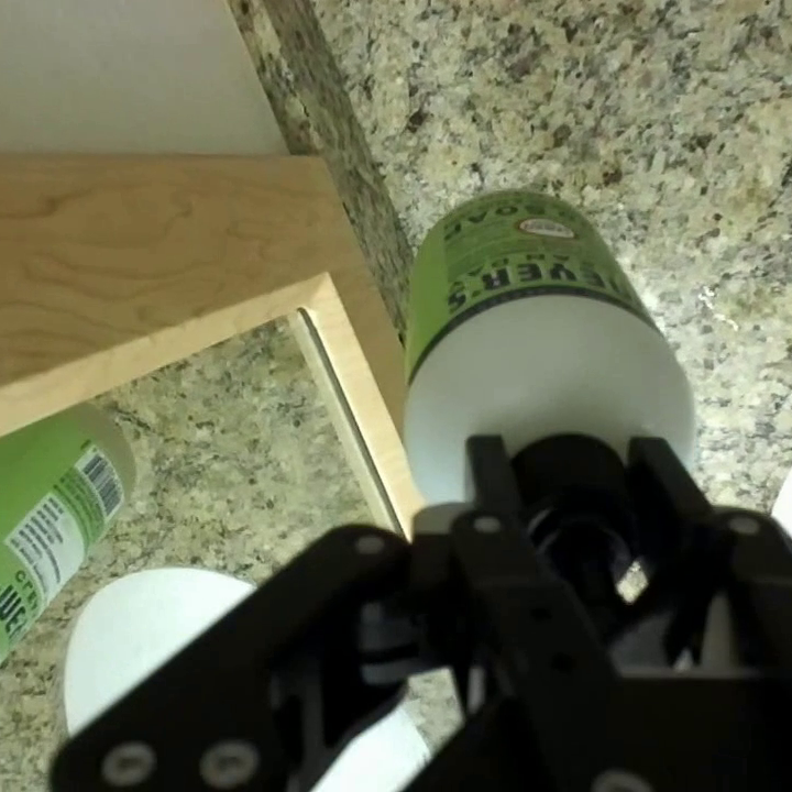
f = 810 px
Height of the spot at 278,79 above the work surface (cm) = 8
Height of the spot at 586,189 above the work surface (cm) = 0
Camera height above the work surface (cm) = 48
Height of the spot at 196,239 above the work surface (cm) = 23
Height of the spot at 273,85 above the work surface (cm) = 8
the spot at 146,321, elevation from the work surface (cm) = 27
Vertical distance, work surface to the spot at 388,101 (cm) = 0
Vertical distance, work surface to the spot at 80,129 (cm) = 24
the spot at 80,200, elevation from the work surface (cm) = 27
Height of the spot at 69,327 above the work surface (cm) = 30
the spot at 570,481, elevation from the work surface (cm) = 34
